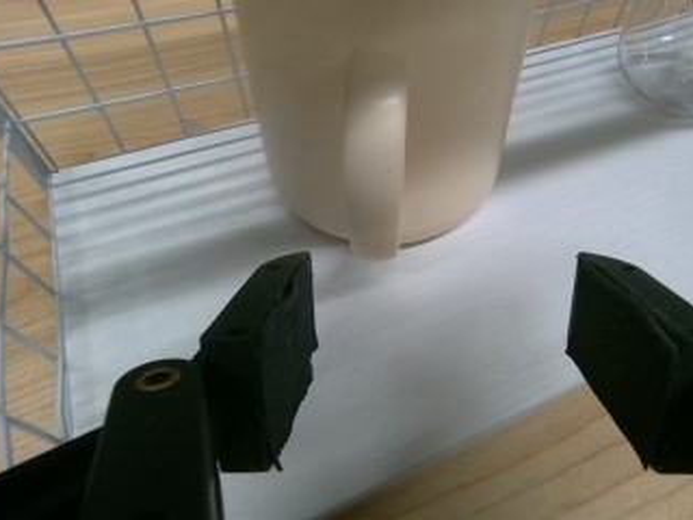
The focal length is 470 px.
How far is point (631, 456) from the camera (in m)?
0.142
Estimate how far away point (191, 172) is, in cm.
17.9
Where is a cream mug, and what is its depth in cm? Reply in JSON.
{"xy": [384, 74], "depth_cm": 8.7}
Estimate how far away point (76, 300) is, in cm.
14.7
